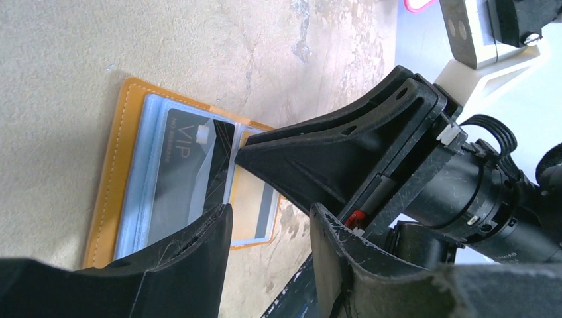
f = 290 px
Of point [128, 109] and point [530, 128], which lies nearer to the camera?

Point [128, 109]

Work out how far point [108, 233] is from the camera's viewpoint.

0.143 m

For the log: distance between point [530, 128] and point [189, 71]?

0.599 m

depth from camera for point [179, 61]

0.167 m

